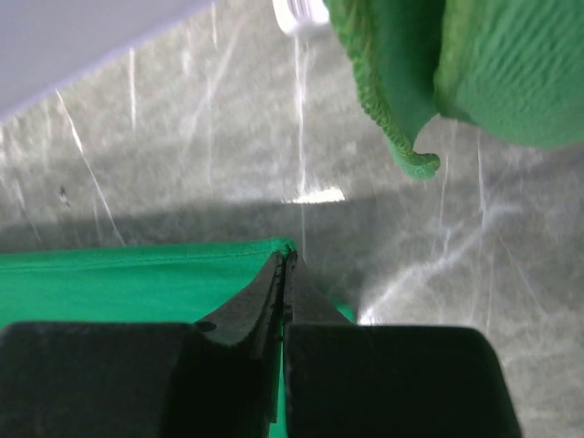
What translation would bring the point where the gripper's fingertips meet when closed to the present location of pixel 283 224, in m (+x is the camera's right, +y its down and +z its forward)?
(-0.007, -0.013, 0.115)

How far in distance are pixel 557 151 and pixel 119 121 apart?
1.046 ft

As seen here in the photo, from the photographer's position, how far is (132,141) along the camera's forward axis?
0.301 m

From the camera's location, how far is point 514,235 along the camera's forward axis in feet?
0.706

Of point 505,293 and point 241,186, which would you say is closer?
point 505,293

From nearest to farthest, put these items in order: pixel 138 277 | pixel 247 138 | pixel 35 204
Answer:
pixel 247 138
pixel 138 277
pixel 35 204

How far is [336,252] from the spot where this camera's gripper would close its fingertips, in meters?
0.110

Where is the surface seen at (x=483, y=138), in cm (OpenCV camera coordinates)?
(11.0, -4.7, 21.4)

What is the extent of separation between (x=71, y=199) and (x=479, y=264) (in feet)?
1.142

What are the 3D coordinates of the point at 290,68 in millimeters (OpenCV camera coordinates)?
(-6, -103, 248)

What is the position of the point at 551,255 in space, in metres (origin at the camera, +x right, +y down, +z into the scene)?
(0.149, 0.022, 0.210)

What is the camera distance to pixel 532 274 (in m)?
0.215

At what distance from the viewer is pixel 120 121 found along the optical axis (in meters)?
0.302

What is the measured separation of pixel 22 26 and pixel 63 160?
12.3 cm

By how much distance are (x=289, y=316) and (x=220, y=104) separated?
0.725ft

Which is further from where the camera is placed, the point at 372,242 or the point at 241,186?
the point at 241,186

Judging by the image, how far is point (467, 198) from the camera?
221mm

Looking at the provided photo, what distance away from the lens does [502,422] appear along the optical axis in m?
0.029

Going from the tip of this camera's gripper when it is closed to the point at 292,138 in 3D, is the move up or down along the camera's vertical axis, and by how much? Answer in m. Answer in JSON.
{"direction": "up", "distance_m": 0.074}

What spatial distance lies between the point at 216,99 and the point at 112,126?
0.105m

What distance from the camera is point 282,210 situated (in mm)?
263

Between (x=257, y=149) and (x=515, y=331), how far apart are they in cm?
21.0

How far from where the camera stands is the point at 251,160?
26.7cm

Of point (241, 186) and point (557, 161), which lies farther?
point (241, 186)

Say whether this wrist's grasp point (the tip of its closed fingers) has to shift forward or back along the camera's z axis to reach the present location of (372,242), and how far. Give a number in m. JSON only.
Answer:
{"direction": "forward", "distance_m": 0.095}

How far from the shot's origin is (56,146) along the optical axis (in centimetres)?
33.1

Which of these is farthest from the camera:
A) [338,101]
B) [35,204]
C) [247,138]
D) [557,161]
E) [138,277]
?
[35,204]
